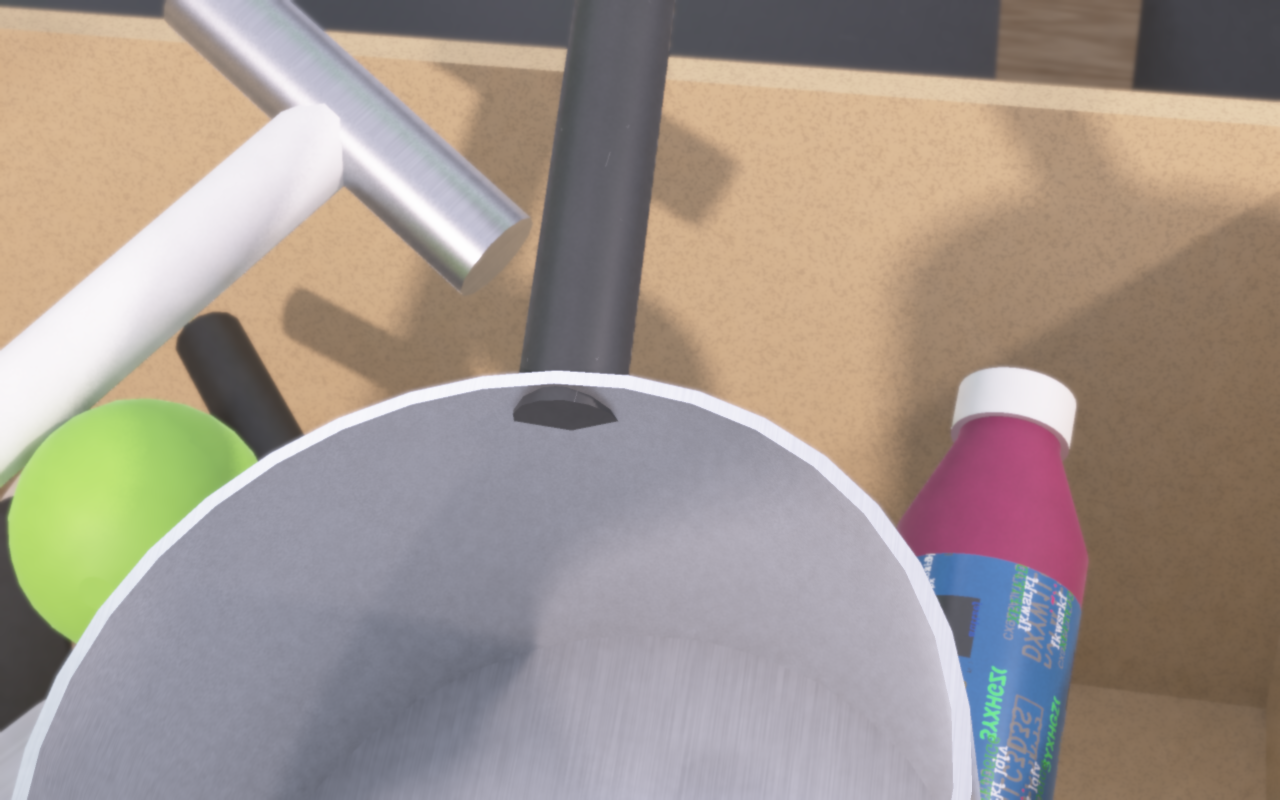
Operator: How far away from the viewer does point column 1229, row 753 sit? Report lengths in mm.
Robot: 693
Operator: Which object, point column 1077, row 344 or point column 85, row 627, has more distance to the camera?
Robot: point column 1077, row 344
Operator: Tell me how far into the scene point column 606, row 283 sits, measured from the camera. Report lengths in mm.
Robot: 423
Operator: Estimate depth: point column 1091, row 725. Report lengths in mm.
Robot: 706
Operator: how far away is the bottle at column 1007, row 570 from the camera in this shot
Report lengths in mm.
Robot: 500
Operator: I'd like to know which is nearer the camera: point column 1083, row 497 or point column 826, row 755.
Robot: point column 826, row 755
Operator: How much is the distance from the bottle at column 1007, row 570 to point column 1091, row 725? Report lengths in mm.
Robot: 225
